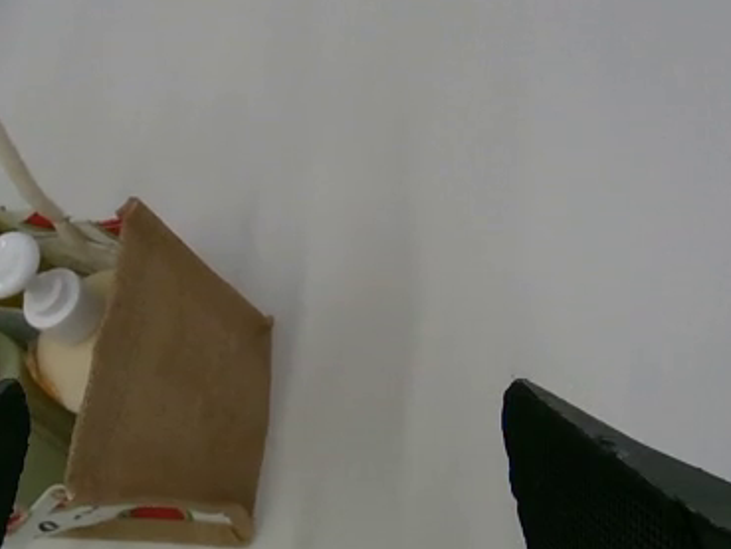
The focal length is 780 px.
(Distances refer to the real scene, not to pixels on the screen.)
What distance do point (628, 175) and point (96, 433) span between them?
326mm

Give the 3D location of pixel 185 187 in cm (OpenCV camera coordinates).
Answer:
(-13.1, -6.3, 55.3)

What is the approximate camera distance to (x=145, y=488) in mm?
329

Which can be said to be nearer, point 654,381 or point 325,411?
point 654,381

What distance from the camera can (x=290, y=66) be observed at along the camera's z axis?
580 mm

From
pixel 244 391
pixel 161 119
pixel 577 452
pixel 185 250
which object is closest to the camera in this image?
pixel 577 452

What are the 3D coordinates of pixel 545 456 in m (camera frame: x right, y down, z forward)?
(0.029, 0.029, 0.128)

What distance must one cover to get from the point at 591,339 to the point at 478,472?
9.2cm

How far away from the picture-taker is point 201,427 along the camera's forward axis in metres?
0.38

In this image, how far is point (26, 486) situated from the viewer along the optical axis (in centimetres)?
37.8

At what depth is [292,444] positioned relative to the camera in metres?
0.44

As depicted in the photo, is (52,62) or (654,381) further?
(52,62)

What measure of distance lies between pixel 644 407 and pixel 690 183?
134mm

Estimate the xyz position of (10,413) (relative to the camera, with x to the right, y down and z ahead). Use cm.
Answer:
(-6.3, 2.5, 13.1)

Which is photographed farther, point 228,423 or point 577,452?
point 228,423

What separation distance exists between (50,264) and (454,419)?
232mm

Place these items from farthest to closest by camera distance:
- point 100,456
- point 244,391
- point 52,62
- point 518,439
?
point 52,62, point 244,391, point 100,456, point 518,439

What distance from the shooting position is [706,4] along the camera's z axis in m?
0.51

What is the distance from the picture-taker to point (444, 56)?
0.54m

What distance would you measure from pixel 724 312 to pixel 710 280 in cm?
1.9

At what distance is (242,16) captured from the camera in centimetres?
62.2

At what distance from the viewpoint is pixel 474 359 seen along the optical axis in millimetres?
433

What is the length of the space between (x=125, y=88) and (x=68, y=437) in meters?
0.34
